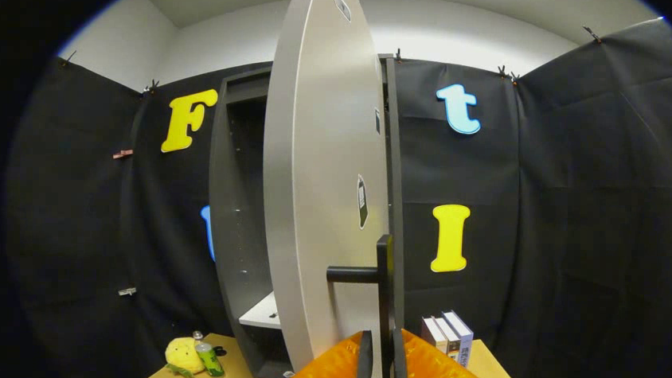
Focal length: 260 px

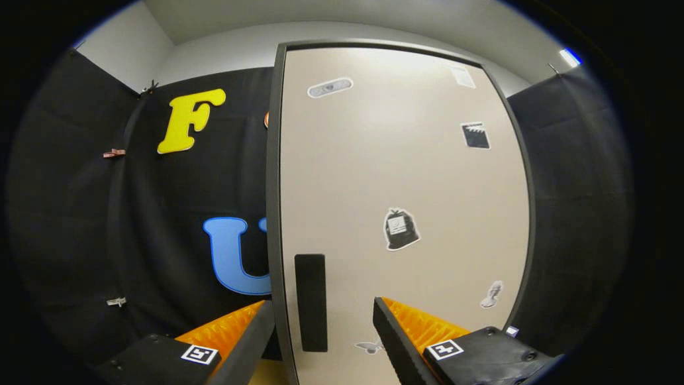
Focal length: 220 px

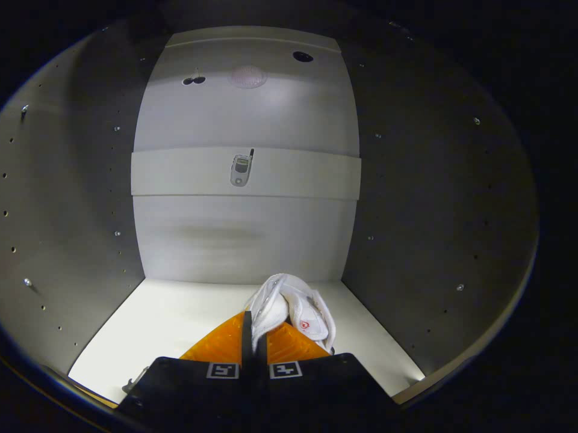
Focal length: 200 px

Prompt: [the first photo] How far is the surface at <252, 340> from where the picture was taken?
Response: 20 inches

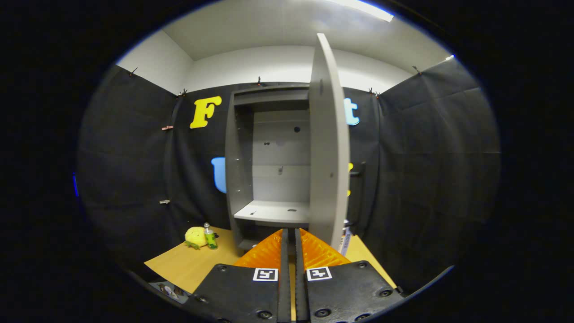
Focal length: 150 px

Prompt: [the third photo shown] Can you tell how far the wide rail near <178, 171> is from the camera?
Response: 9 inches

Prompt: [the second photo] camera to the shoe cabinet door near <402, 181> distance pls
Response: 9 inches

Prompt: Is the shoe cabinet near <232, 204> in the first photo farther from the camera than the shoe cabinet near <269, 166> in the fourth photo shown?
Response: No

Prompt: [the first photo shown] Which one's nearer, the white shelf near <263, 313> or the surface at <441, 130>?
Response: The white shelf near <263, 313>

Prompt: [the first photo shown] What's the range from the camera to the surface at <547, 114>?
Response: 28 inches

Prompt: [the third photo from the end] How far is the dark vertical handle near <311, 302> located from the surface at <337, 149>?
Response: 8 inches

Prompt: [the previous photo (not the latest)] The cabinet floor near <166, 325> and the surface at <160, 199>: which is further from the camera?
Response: The surface at <160, 199>

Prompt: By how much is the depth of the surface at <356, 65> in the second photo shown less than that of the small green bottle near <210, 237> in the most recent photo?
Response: 14 inches

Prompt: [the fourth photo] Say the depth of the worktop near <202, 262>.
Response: 19 inches

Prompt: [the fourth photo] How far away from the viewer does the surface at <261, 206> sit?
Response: 29 inches

